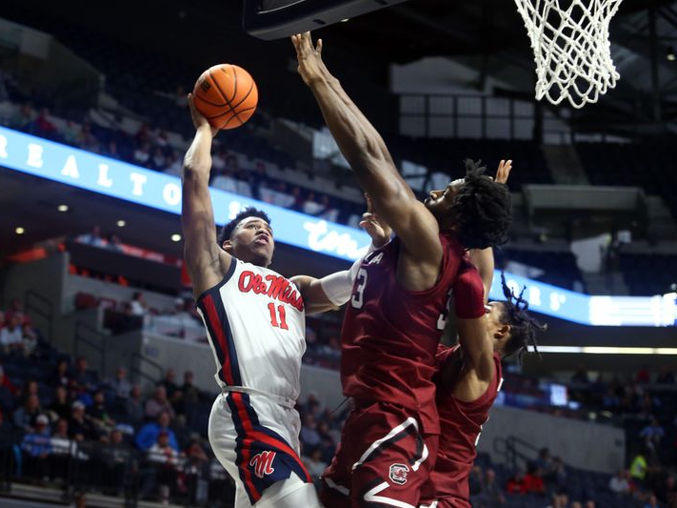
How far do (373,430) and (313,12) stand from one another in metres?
2.01

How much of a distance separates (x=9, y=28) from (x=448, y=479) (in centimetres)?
1877

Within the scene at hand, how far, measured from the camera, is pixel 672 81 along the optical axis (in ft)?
87.3

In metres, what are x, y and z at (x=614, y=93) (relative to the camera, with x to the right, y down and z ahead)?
(6.70, -3.88, 27.59)

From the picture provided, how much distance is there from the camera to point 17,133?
49.5 ft

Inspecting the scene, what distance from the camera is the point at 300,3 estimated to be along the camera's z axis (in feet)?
17.0

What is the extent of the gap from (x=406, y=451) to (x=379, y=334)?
0.44 m

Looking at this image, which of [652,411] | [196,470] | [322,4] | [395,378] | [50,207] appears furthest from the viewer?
[652,411]

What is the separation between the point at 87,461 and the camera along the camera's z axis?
11.7 m

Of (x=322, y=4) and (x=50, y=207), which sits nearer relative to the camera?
(x=322, y=4)

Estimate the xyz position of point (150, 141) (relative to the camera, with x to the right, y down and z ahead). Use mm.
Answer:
(-3051, -1828, 18429)

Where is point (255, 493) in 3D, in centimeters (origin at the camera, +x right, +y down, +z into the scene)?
(-32, 91, 431)

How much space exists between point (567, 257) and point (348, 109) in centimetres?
2196

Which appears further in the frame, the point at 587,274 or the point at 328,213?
the point at 587,274

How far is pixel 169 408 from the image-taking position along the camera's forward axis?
1432 cm

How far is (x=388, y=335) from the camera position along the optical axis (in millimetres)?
4127

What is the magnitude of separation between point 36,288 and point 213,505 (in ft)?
25.2

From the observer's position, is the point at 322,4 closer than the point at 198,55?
Yes

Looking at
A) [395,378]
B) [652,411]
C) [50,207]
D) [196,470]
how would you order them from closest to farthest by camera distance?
[395,378] → [196,470] → [50,207] → [652,411]

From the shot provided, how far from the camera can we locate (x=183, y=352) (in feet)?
57.3

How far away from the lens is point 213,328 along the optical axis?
4566 mm

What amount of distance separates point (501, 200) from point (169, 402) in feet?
36.6

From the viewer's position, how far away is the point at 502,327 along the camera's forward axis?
470 centimetres
